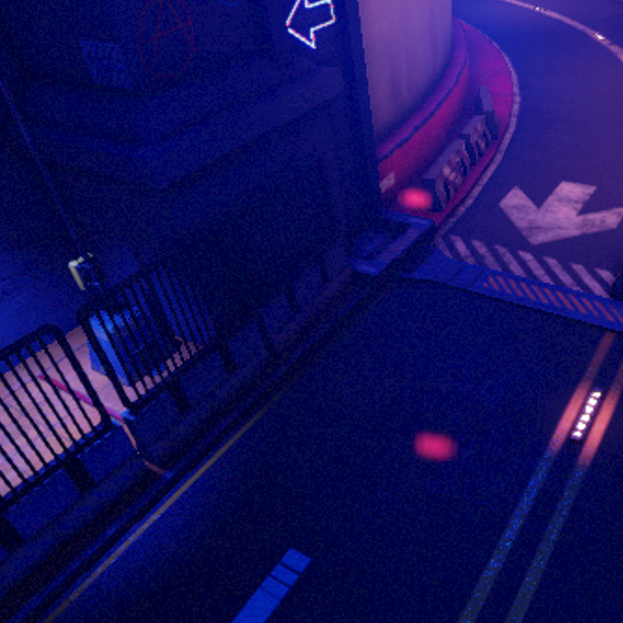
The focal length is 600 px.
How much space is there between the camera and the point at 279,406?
10.3m

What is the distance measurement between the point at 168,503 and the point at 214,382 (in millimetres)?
1896

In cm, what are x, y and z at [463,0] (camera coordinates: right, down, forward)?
(933, -1876, 3458)

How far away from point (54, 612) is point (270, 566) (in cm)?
266

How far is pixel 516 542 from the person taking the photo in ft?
24.3

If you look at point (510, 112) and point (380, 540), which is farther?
point (510, 112)

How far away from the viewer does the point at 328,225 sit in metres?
12.6

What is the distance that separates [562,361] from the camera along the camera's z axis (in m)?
9.72

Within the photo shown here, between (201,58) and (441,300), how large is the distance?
6.02 m

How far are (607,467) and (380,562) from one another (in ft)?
11.4

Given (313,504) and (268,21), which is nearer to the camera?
(313,504)

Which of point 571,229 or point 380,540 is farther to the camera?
point 571,229

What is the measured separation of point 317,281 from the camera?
11.5 metres

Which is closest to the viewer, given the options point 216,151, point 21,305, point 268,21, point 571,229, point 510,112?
point 216,151

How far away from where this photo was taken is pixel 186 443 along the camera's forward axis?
9755mm

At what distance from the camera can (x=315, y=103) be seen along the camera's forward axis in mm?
10854

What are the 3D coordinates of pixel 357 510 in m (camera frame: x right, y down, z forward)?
(0.71, 2.76, 8.33)

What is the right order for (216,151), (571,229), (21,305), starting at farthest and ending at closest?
(571,229)
(21,305)
(216,151)

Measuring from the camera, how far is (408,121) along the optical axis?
52.4 ft

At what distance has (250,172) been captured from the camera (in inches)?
414

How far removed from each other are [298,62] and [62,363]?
23.0 ft

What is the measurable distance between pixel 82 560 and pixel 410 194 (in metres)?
10.8

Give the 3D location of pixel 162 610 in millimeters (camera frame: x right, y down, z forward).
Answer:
(-1728, 3682, 7855)
